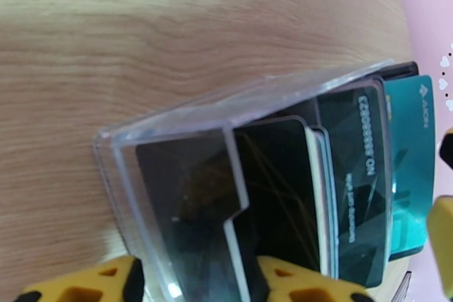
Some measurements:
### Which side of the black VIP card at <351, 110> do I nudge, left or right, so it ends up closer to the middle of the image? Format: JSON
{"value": "right"}

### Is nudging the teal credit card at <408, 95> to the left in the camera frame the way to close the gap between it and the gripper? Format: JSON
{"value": "yes"}

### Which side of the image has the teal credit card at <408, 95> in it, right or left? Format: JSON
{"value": "right"}

